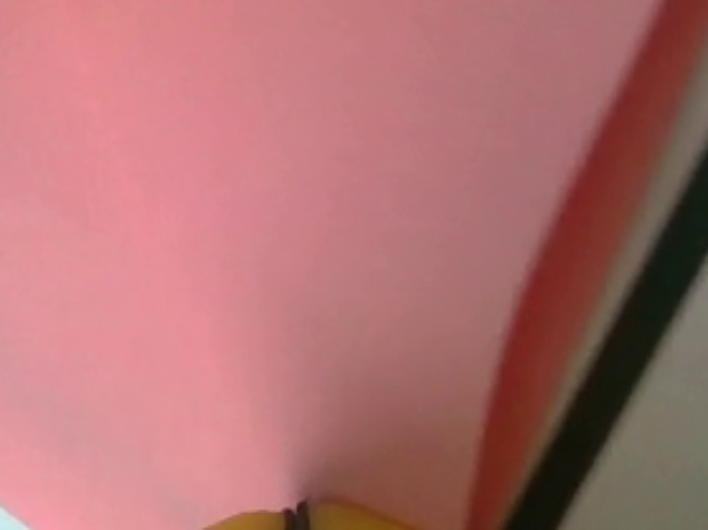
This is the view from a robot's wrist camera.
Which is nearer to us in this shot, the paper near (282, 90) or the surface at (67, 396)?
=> The paper near (282, 90)
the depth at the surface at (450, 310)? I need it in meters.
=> 0.084 meters
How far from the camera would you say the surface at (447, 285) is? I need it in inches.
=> 3.3 inches
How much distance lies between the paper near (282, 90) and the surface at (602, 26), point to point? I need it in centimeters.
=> 2.8 centimeters
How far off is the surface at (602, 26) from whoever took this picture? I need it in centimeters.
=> 7.2 centimeters
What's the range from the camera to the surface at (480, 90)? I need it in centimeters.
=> 7.8 centimeters
